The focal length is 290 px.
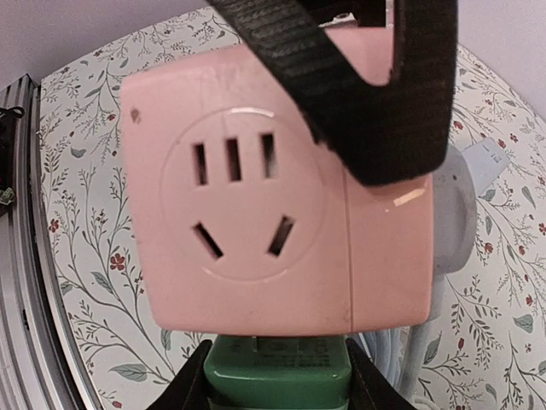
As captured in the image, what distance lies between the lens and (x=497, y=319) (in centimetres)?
20.2

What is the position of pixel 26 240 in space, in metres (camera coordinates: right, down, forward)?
(-0.259, 0.038, 0.226)

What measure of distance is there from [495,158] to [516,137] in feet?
0.294

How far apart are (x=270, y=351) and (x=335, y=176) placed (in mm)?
54

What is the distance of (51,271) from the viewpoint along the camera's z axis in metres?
0.214

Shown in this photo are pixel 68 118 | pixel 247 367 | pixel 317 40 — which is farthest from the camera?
pixel 68 118

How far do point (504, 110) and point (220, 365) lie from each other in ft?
1.642

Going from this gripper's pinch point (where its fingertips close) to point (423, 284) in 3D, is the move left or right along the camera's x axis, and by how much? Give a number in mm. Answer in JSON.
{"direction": "right", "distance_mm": 26}

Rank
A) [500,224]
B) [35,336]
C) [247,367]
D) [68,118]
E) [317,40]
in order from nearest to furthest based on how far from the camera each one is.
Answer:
[317,40] → [247,367] → [35,336] → [500,224] → [68,118]

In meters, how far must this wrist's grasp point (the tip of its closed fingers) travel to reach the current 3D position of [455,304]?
0.200

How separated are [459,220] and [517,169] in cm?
36.2

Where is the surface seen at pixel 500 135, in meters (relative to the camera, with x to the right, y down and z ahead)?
(0.314, -0.095, 0.313)

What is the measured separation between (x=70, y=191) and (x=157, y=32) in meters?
0.307

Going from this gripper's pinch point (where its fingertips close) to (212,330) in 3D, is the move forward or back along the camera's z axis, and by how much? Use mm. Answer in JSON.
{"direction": "back", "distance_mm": 37}

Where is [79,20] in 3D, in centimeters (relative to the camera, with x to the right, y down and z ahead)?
(-34.5, -32.4, 36.6)

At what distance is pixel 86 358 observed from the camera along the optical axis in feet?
0.596

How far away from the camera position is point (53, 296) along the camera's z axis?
20.3cm

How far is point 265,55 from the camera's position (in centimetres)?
3.8

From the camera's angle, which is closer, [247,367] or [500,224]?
[247,367]

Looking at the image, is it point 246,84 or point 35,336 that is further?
point 35,336

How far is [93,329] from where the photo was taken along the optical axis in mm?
194

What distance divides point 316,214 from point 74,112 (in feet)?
1.303

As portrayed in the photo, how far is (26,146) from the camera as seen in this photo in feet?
0.940

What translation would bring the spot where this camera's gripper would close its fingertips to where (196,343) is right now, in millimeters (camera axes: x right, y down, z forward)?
(-59, 53, 103)

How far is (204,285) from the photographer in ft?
0.178

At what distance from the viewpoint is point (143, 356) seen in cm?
18.8
